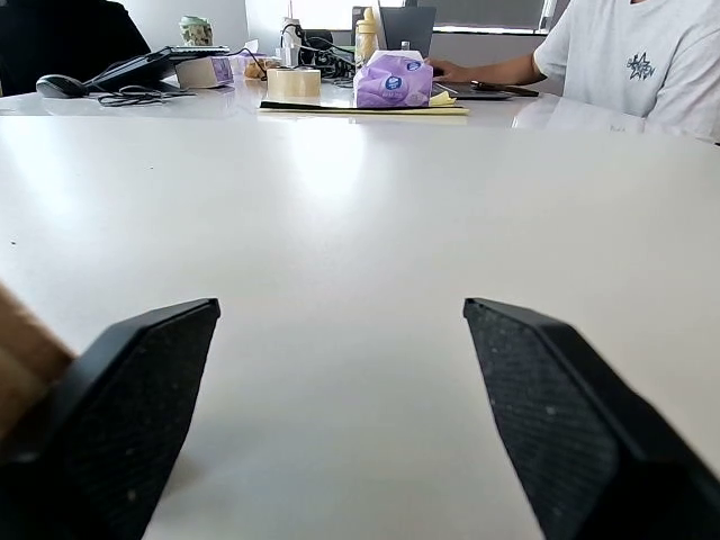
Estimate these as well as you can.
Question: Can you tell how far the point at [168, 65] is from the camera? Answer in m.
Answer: About 0.720 meters.

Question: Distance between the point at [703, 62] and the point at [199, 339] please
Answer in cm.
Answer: About 90.8 centimeters.

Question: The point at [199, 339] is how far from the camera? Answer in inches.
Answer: About 3.5 inches.

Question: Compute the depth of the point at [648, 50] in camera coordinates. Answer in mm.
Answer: About 659 millimeters.

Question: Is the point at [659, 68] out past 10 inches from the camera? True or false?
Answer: True.

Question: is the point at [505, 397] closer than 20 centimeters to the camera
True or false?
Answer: True.

